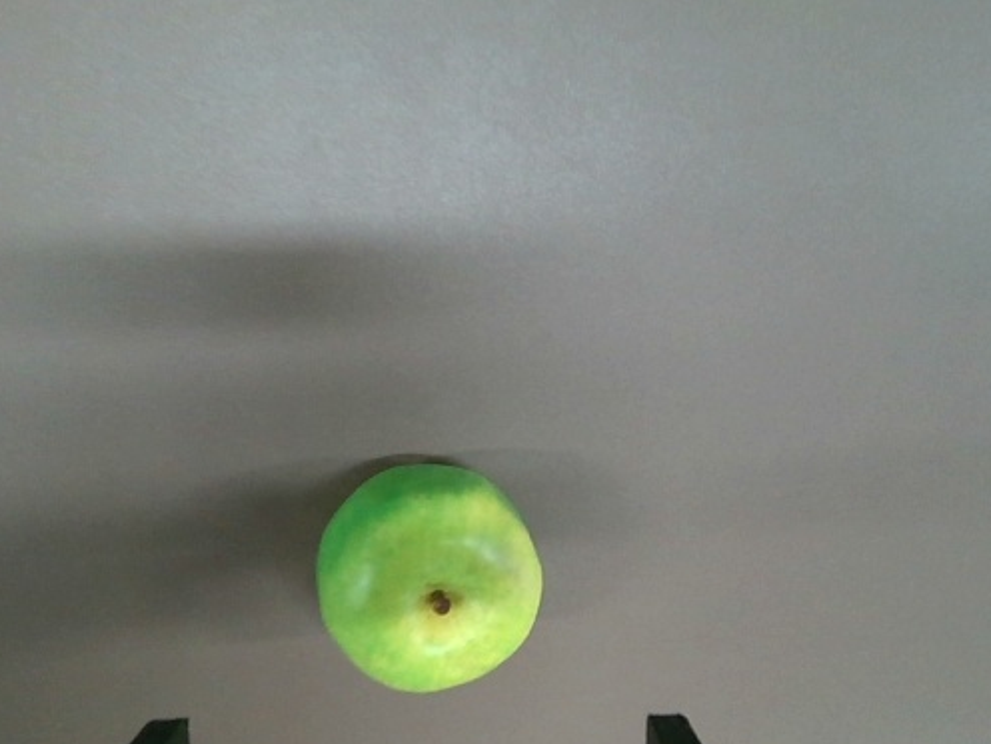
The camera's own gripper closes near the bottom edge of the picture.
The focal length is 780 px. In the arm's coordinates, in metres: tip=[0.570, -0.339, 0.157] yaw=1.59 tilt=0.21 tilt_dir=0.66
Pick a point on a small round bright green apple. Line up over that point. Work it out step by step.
Small round bright green apple: pixel (428, 571)
Going straight down, the gripper lands at: (396, 546)
Offset right in the image ≈ 0.011 m
Offset up in the image ≈ -0.008 m
Image right, in the arm's axes = (cos(yaw), sin(yaw)) = (cos(1.59), sin(1.59)) = (-0.019, 1.000)
Image up, in the arm's axes = (-sin(yaw), cos(yaw)) = (-1.000, -0.019)
Move = offset right * image right + offset up * image up = 0.011 * (-0.019, 1.000) + (-0.008) * (-1.000, -0.019) = (0.008, 0.011) m
Goal = tip + move = (0.570, -0.339) + (0.008, 0.011) = (0.578, -0.328) m
Length of the move = sqrt(0.008^2 + 0.011^2) = 0.014 m
Lined up already (within 0.02 m)? 0.014 < 0.02, so yes
